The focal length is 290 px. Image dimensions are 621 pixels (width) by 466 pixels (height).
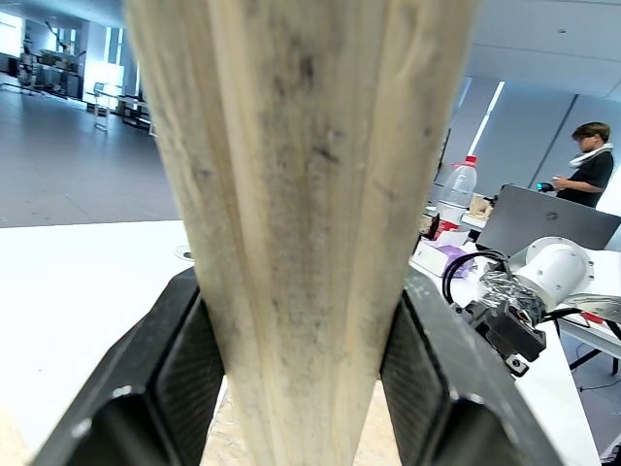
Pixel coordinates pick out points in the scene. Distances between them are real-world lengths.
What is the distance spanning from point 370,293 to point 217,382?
0.046m

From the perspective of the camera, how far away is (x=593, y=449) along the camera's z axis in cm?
30.8

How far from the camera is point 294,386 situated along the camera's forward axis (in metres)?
0.076

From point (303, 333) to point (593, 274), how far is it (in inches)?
15.82

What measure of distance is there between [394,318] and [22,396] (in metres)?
0.269

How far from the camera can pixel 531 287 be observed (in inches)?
11.77

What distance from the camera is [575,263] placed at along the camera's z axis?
1.021 ft

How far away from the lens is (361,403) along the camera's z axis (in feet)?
0.271

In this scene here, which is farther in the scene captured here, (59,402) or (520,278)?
(520,278)

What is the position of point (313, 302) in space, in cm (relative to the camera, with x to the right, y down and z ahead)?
(0.1, 1.1, 6.0)

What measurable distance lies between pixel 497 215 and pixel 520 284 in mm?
949

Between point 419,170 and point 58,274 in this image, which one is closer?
point 419,170

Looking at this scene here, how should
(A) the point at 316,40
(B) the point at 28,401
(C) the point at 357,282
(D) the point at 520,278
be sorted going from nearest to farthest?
(A) the point at 316,40, (C) the point at 357,282, (B) the point at 28,401, (D) the point at 520,278

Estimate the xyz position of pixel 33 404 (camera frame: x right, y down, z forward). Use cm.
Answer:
(-18.9, 10.6, 19.7)

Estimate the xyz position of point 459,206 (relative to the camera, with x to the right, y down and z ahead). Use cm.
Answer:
(44.5, -12.6, 87.9)

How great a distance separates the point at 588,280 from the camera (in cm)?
31.8

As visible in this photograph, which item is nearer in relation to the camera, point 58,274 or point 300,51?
point 300,51

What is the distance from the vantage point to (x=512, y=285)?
29.6 centimetres

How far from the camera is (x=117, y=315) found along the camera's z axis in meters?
0.300

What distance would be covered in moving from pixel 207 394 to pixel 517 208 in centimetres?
126.4

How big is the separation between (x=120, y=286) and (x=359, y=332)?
361 mm

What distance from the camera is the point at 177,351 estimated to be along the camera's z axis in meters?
0.057

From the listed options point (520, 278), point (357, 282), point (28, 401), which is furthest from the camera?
point (520, 278)
